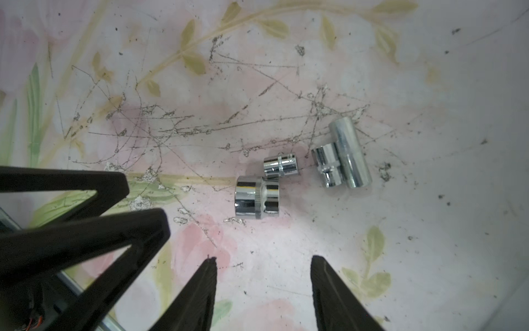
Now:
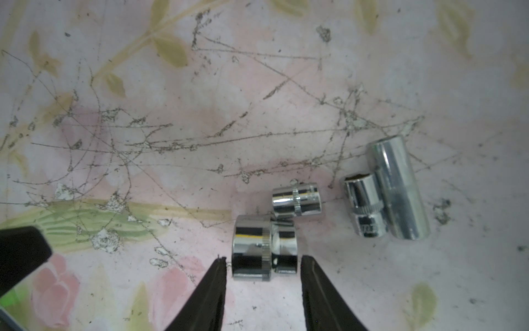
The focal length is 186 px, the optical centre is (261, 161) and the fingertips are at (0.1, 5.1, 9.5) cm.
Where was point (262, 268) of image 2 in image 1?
[255, 209]
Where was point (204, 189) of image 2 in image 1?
[216, 162]
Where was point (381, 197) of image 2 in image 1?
[337, 158]
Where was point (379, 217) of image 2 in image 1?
[335, 171]
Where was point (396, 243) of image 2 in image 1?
[354, 197]
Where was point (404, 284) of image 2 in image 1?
[360, 228]
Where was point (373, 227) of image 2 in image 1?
[332, 179]
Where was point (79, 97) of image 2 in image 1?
[126, 98]
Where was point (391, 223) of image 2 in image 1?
[345, 177]
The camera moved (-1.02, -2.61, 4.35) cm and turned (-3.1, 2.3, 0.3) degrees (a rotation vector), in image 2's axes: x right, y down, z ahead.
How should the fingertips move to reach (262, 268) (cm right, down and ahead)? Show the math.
Same point in image 1: (255, 209)
Lens distortion: small
Corrected for the turn = (255, 209) rotated by (3.1, -2.3, -0.3) degrees = (248, 199)
Parallax in y = 199 − 268 = -69 px
Pixels from centre = 199 − 161 = 38 px
Depth = (focal length × move down − pixels from centre × move ahead) / parallax = (186 × (-2.61) − 38 × 4.35) / (-69) = (-485.46 − 165.3) / (-69) = -650.76 / (-69) = 9.4 cm
Right of the camera ≈ 0.0 cm
Down from the camera ≈ 5.0 cm
Offset = (right, down, depth) − fingertips = (0.0, 5.0, 9.4) − (0.1, 5.1, 9.5) = (-0.1, -0.1, -0.1) cm
Would closing now pinch that exact spot? yes
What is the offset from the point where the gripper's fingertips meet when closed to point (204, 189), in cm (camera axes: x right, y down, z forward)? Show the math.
Same point in image 1: (216, 162)
Lens distortion: small
Corrected for the turn = (216, 162) rotated by (3.1, -2.3, -0.3) degrees = (208, 152)
Parallax in y = 152 − 189 = -37 px
Pixels from centre = 152 − 161 = -9 px
Depth = (focal length × move down − pixels from centre × move ahead) / parallax = (186 × (-2.61) − (-9) × 4.35) / (-37) = (-485.46 − (-39.15)) / (-37) = -446.31 / (-37) = 12.1 cm
Right of the camera = (x − centre x) × depth / focal length = (204 − 261) × 12.1 / 186 = -3.7 cm
Down from the camera = (y − centre y) × depth / focal length = (189 − 161) × 12.1 / 186 = 1.8 cm
Offset = (right, down, depth) − fingertips = (-3.7, 1.8, 12.1) − (0.1, 5.1, 9.5) = (-3.8, -3.3, 2.6) cm
Would closing now pinch that exact spot? no
